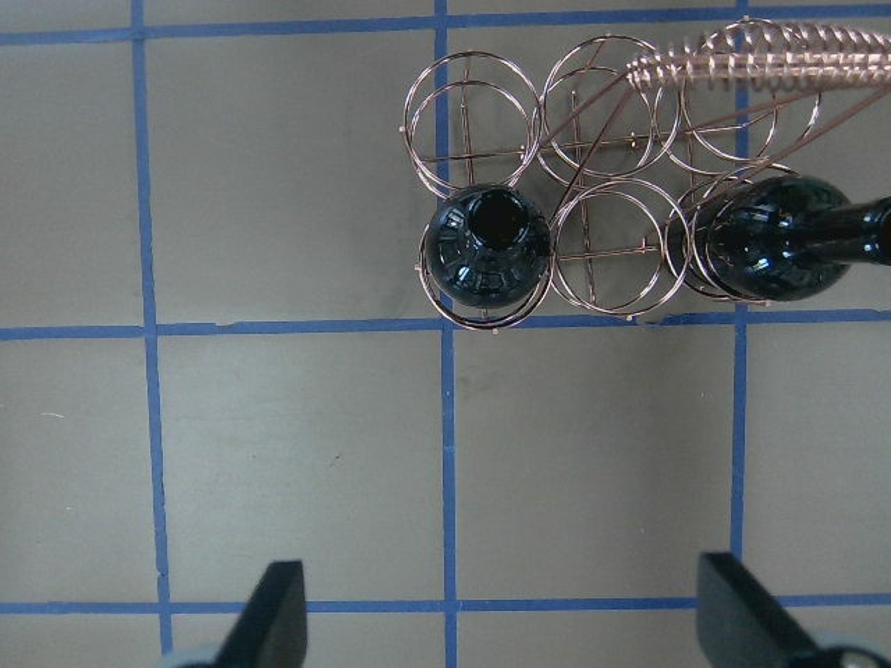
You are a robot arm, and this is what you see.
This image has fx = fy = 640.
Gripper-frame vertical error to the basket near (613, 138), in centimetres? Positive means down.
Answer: -18.1
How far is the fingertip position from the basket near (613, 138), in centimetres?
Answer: 42.7
